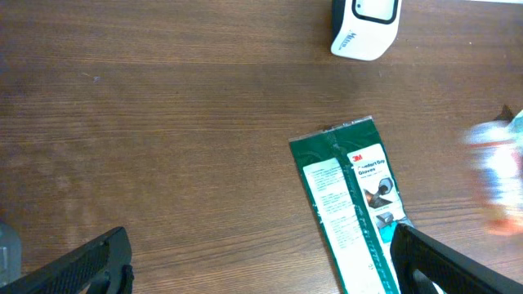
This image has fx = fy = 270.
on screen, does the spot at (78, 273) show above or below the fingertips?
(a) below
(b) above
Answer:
(a) below
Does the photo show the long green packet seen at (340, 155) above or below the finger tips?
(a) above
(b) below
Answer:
(a) above
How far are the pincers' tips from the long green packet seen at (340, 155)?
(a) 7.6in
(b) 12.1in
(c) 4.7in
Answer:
(b) 12.1in
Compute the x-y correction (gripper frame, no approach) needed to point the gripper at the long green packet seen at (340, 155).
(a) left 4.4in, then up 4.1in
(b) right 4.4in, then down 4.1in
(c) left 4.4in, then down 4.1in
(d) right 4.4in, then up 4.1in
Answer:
(b) right 4.4in, then down 4.1in
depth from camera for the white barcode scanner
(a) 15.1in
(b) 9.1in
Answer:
(a) 15.1in
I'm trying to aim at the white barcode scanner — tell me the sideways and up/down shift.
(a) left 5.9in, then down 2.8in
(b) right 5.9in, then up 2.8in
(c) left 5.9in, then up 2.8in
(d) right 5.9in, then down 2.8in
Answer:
(b) right 5.9in, then up 2.8in
